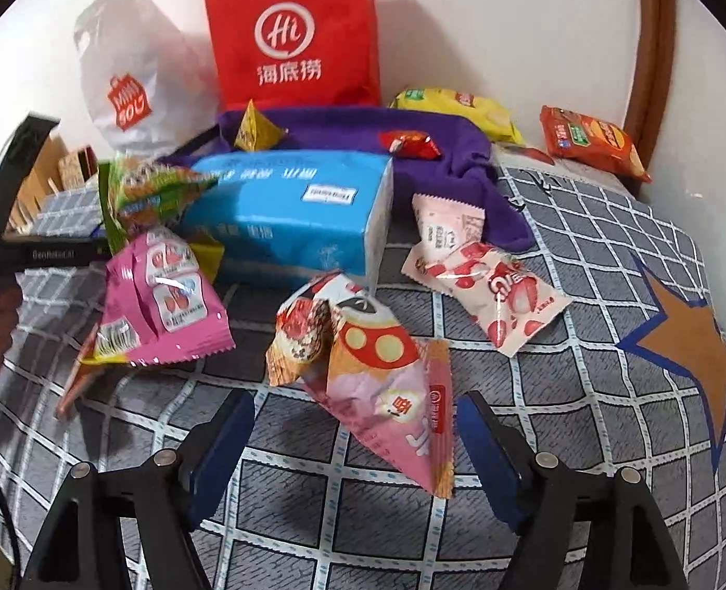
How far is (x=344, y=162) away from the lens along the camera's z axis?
184mm

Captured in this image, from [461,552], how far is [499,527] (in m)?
0.019

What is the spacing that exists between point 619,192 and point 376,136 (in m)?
0.340

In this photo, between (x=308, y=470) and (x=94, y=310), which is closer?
(x=308, y=470)

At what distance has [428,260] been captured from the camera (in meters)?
0.191

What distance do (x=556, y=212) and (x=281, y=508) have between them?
0.994ft

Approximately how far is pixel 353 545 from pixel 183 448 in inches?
3.09

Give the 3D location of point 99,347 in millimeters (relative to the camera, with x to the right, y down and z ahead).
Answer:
(-142, 26, 128)

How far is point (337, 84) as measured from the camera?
1.165 ft

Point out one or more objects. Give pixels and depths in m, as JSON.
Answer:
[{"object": "pink bag", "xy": [157, 304], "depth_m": 0.121}]

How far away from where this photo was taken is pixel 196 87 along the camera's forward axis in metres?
0.369

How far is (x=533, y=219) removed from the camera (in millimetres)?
237

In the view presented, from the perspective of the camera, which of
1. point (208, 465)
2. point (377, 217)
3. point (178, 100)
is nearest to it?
point (208, 465)

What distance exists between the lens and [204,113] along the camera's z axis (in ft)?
1.320

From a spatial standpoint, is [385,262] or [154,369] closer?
[154,369]

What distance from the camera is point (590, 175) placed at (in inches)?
13.52

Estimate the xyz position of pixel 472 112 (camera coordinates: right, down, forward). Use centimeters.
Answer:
(14.8, -24.6, 36.4)

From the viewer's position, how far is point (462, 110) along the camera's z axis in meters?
0.364
